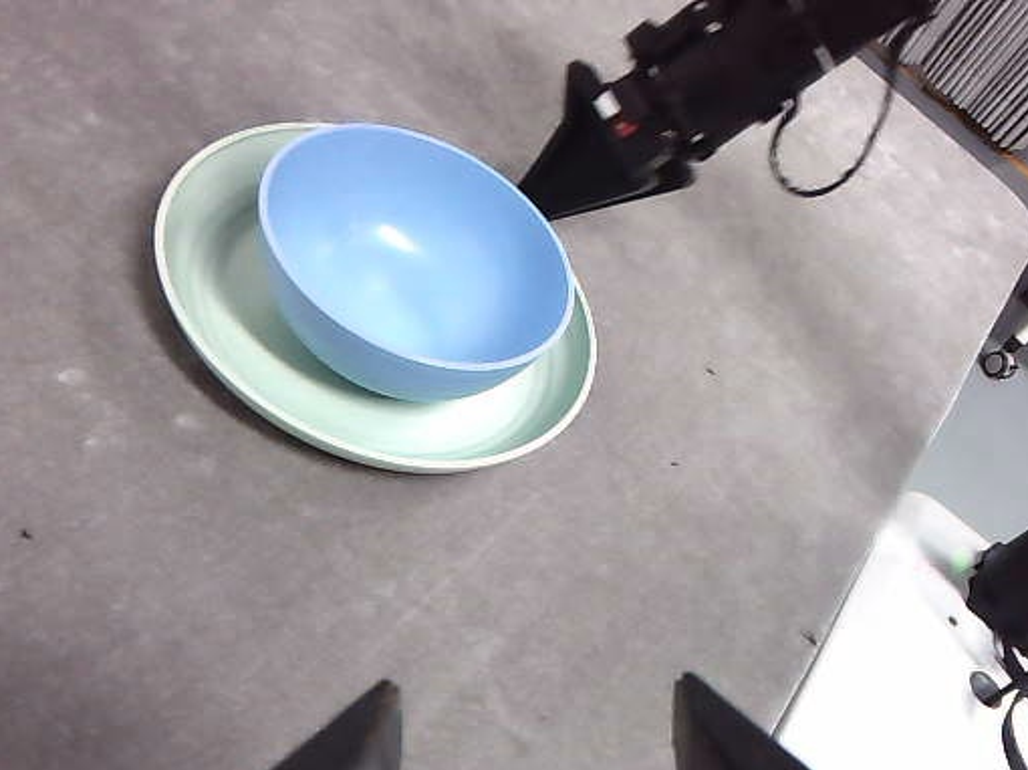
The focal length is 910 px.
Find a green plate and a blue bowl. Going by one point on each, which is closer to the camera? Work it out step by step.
Green plate: pixel (206, 226), depth ~ 39.9 cm
Blue bowl: pixel (420, 277), depth ~ 44.8 cm
Compare the depths: 39.9 < 44.8
Closer: green plate
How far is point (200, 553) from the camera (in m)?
0.33
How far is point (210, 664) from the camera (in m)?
0.31
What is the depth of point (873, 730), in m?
0.42
